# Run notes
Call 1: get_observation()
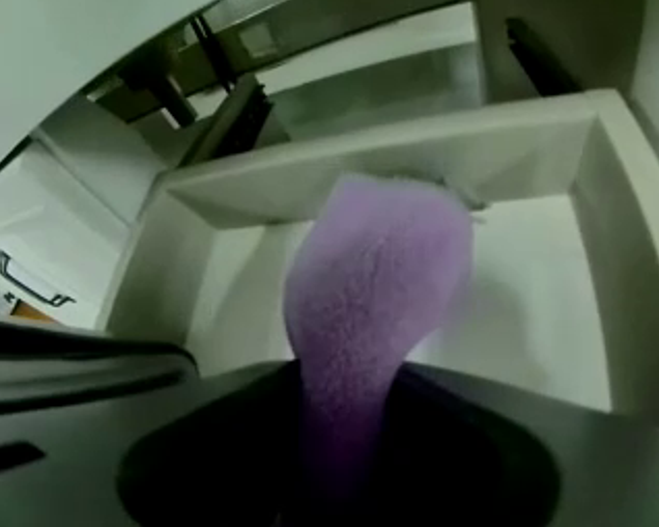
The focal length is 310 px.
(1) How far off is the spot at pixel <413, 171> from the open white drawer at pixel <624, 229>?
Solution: around 8.8 cm
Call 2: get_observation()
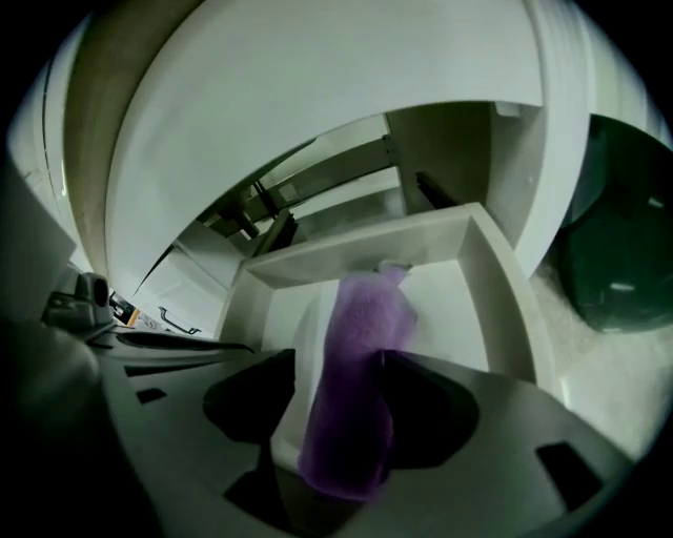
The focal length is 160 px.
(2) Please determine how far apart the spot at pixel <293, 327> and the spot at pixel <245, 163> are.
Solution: around 15.6 cm
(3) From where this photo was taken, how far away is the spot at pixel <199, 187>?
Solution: around 6.7 cm
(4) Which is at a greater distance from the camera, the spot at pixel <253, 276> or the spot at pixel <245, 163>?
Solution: the spot at pixel <253, 276>
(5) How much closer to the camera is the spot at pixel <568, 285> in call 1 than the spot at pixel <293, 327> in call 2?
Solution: 4.7 cm
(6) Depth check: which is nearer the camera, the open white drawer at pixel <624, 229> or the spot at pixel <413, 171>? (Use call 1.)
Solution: the open white drawer at pixel <624, 229>
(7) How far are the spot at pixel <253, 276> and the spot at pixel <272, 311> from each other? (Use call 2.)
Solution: around 5.0 cm
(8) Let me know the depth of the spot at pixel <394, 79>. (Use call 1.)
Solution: around 48.4 cm
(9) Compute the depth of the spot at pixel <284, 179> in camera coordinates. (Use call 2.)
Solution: around 44.3 cm
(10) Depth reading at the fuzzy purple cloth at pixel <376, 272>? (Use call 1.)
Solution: around 9.6 cm
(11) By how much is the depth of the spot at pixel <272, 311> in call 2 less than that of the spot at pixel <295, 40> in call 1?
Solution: 22.3 cm
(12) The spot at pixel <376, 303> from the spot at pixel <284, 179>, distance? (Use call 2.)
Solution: around 49.9 cm
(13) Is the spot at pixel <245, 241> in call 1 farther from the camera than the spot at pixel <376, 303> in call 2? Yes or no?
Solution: yes
